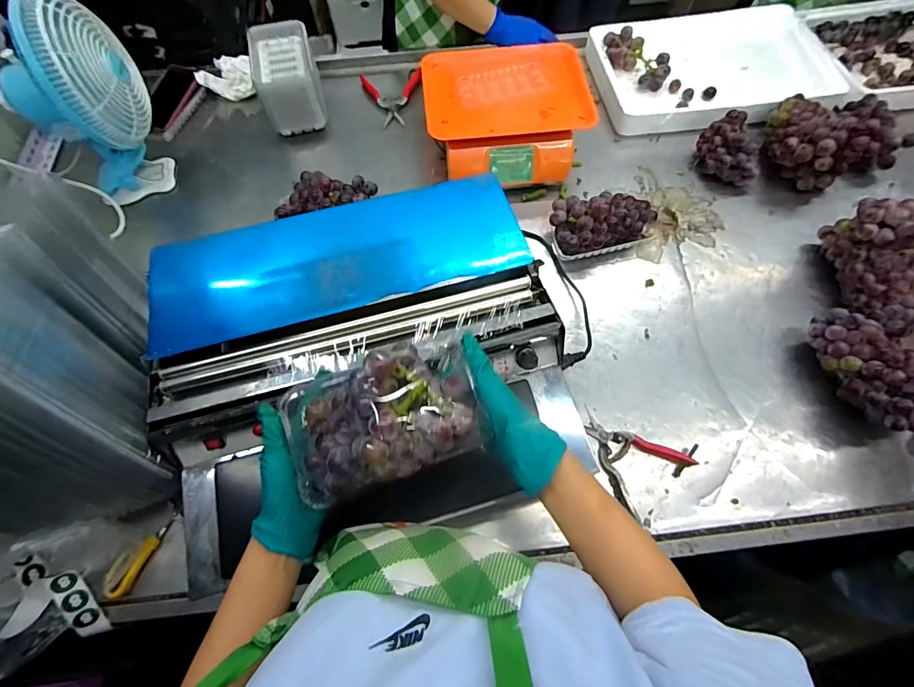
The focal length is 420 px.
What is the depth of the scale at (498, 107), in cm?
79.9
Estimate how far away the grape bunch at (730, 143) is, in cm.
79.1
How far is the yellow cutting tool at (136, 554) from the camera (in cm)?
56.4
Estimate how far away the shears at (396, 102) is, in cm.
91.3
